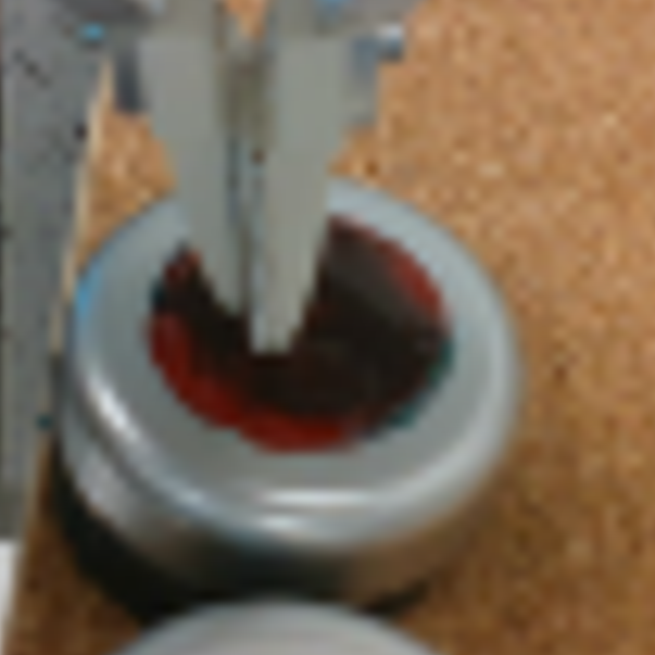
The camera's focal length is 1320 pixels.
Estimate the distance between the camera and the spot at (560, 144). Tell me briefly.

Looks like 0.274 m.

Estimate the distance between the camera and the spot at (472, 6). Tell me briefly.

Looks like 0.296 m.

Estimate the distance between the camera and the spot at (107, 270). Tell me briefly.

Looks like 0.190 m.

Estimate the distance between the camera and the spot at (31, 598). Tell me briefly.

Looks like 0.197 m.

